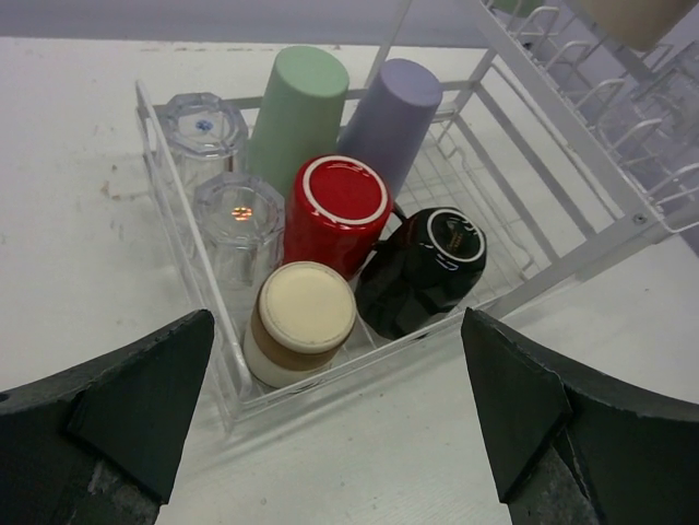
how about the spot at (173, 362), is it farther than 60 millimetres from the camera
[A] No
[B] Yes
B
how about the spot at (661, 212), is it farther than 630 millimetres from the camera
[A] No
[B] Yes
A
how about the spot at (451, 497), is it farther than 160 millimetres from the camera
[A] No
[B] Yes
B
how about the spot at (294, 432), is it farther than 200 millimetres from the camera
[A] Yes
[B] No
A
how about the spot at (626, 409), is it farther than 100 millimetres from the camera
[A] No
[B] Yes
A
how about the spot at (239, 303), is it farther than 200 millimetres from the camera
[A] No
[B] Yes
B
